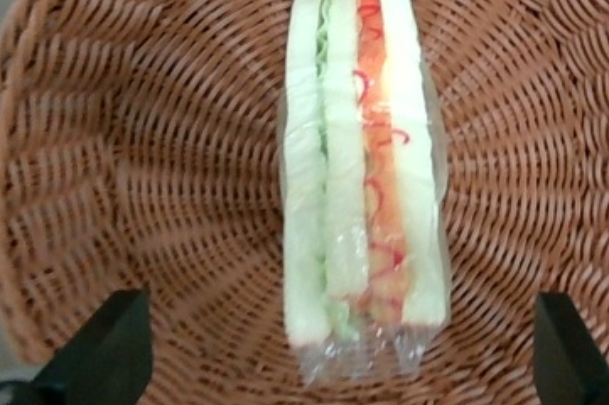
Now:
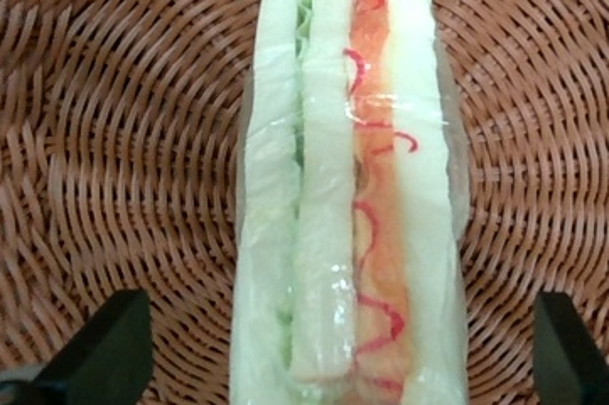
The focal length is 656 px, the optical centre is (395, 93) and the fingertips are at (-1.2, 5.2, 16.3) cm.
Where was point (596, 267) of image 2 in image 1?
[557, 239]
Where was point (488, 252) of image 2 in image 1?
[470, 227]
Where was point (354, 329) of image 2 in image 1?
[368, 262]
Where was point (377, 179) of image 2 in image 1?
[380, 163]
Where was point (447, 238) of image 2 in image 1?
[432, 202]
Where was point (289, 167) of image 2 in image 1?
[317, 157]
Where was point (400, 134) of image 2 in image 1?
[397, 131]
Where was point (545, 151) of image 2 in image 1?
[512, 145]
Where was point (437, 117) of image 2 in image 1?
[423, 118]
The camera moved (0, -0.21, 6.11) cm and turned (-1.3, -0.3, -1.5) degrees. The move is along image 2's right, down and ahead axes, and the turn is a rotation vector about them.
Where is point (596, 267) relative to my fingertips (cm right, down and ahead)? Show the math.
Same point in image 1: (557, 239)
Lens distortion: small
Without the rotation = (557, 239) rotated by (1.3, 0.3, 1.5) degrees = (556, 228)
Shift in x = 556 - 596 = -40 px
Pixels from centre = 556 - 395 = 161 px
Depth = (focal length * move right - pixels from centre * move ahead) / shift = (656 * 0 - 161 * 6.11) / (-40) = (0 - 983.71) / (-40) = -983.71 / (-40) = 24.6 cm
Right of the camera = (x - centre x) * depth / focal length = (596 - 395) * 24.6 / 656 = 7.5 cm
Down from the camera = (y - centre y) * depth / focal length = (267 - 93) * 24.6 / 656 = 6.5 cm
Offset = (right, down, depth) - fingertips = (7.5, 6.5, 24.6) - (-1.2, 5.2, 16.3) = (8.7, 1.3, 8.3) cm
Between the fingers? no
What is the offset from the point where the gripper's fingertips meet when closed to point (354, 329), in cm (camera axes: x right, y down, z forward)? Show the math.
Same point in image 1: (368, 262)
Lens distortion: small
Without the rotation = (368, 262) rotated by (1.3, 0.3, 1.5) degrees = (367, 245)
Shift in y = 245 - 329 = -84 px
Pixels from centre = 245 - 93 = 152 px
Depth = (focal length * move down - pixels from centre * move ahead) / shift = (656 * (-0.21) - 152 * 6.11) / (-84) = (-137.76 - 928.72) / (-84) = -1066.48 / (-84) = 12.7 cm
Right of the camera = (x - centre x) * depth / focal length = (354 - 395) * 12.7 / 656 = -0.8 cm
Down from the camera = (y - centre y) * depth / focal length = (329 - 93) * 12.7 / 656 = 4.6 cm
Offset = (right, down, depth) - fingertips = (-0.8, 4.6, 12.7) - (-1.2, 5.2, 16.3) = (0.4, -0.6, -3.6) cm
Between the fingers? maybe
